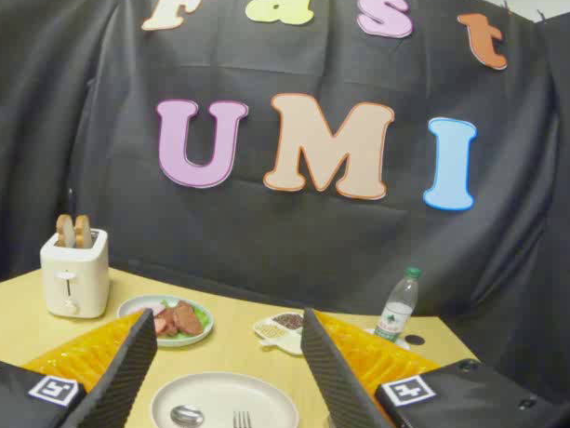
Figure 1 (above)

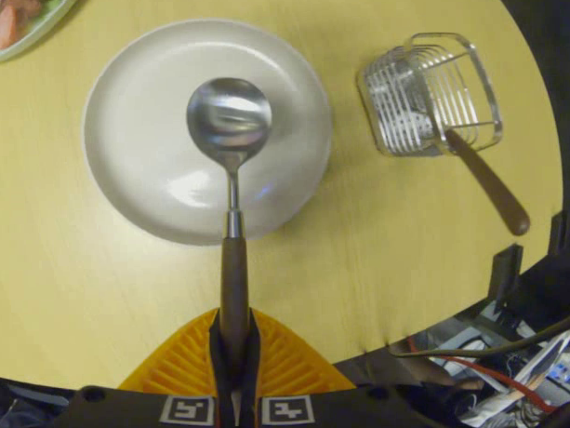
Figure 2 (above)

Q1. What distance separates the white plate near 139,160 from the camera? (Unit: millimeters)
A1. around 226 mm

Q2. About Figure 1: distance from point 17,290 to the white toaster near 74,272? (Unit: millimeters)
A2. around 238 mm

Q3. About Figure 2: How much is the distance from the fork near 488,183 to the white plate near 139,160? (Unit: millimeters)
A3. around 252 mm

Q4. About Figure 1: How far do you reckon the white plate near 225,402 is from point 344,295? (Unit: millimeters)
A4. around 530 mm

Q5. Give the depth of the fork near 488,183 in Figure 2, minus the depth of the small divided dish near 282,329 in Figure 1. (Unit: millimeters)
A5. -475 mm

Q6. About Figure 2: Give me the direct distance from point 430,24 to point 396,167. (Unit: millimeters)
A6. around 220 mm

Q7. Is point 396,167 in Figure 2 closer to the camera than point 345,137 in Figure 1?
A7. yes

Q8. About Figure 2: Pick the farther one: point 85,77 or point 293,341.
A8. point 85,77

